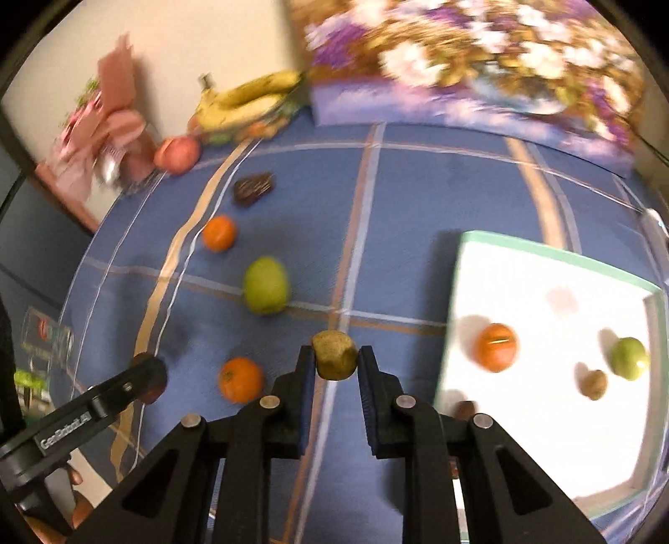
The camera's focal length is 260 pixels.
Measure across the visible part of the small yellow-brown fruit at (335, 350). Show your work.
Real size ≈ 2.5 cm
Endpoints: (331, 330), (341, 380)
Size in pixels = √((341 − 331)² + (380 − 330)²) = 51 px
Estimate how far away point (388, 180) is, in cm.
25.6
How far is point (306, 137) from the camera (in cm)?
33.3
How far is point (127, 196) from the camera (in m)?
0.43
